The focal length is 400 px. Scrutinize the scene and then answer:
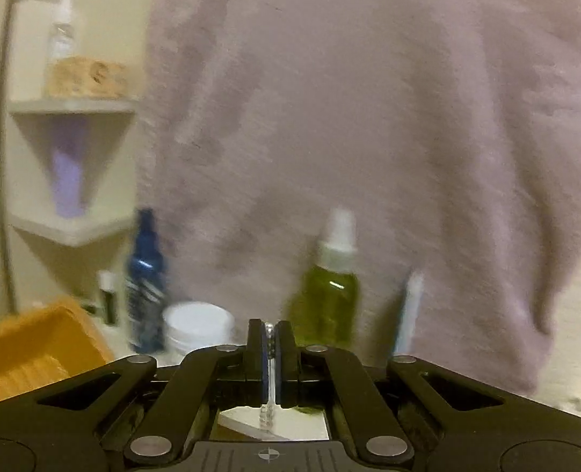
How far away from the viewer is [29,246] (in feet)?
1.302

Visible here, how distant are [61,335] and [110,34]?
0.325 metres

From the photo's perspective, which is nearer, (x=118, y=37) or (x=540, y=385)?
(x=540, y=385)

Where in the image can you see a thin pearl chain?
[267,415]

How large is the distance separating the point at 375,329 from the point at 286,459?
28.5 centimetres

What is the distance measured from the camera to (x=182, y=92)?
1.127 feet

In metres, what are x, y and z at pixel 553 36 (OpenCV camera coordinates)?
(0.199, -0.146, 0.223)

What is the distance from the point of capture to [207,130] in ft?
1.128

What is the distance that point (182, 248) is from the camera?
378mm

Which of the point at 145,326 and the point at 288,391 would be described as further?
the point at 145,326

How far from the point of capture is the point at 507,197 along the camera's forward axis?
26.5 centimetres

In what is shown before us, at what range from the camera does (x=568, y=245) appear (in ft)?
0.831

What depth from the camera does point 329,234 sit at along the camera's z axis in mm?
300

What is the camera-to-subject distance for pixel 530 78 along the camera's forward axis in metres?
0.238

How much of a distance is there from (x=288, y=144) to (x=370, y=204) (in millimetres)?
82

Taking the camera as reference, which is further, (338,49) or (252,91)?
(252,91)

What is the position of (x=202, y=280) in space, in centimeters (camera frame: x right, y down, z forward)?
(-8.4, 4.3, 37.7)

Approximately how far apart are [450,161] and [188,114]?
23.0 centimetres

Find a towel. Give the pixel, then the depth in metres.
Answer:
(376, 131), 0.292 metres
